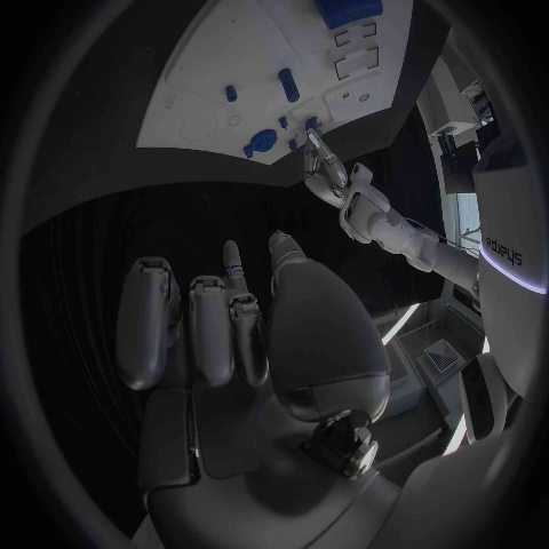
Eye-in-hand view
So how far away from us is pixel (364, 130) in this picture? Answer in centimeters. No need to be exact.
Roughly 36 centimeters.
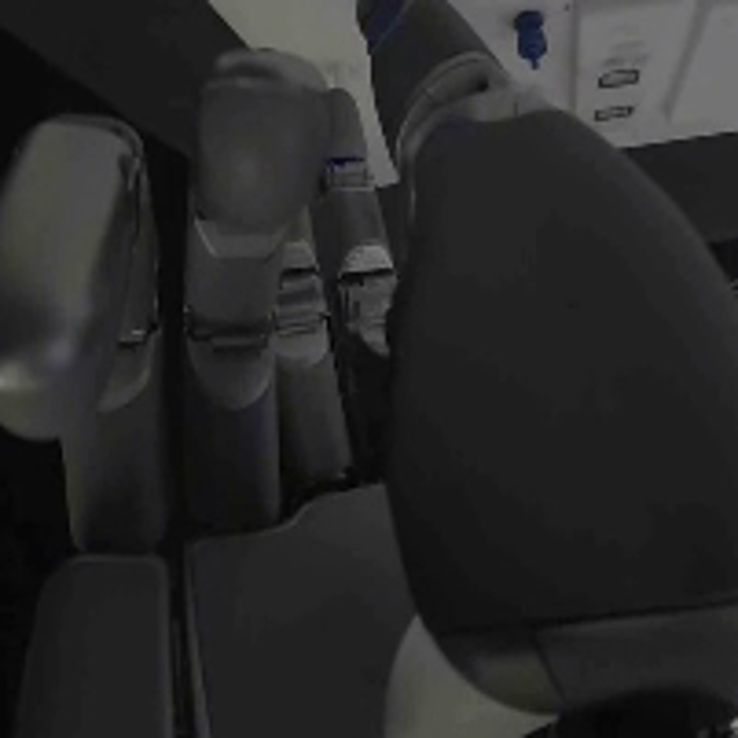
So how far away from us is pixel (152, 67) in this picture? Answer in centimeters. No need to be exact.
Roughly 24 centimeters.
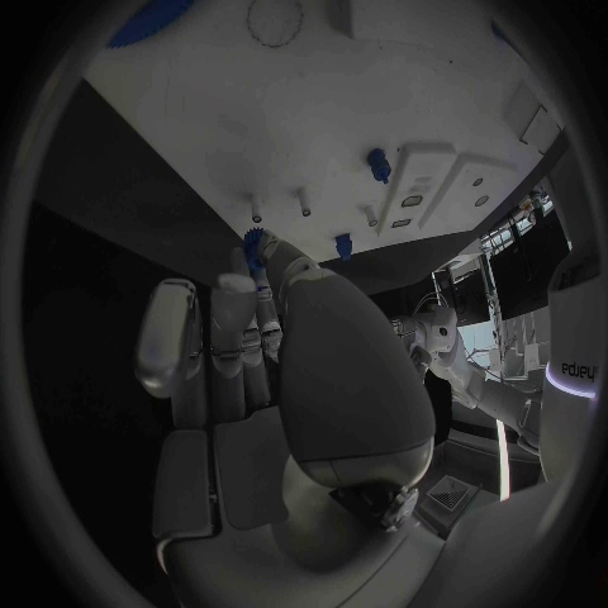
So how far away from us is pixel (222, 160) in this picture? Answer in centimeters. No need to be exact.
Roughly 9 centimeters.
